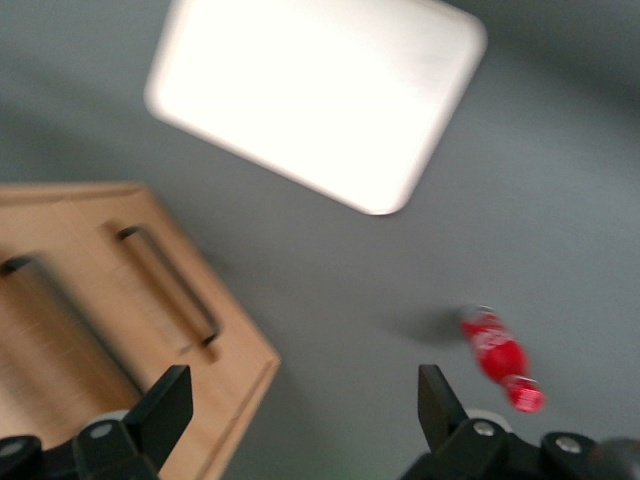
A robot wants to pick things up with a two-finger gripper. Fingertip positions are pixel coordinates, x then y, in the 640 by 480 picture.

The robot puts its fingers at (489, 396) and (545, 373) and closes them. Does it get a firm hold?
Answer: Yes

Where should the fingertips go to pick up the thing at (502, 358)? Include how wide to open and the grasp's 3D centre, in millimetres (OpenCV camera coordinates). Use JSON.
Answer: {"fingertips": [[491, 390], [536, 367]], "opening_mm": 51, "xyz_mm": [195, 143, 394]}

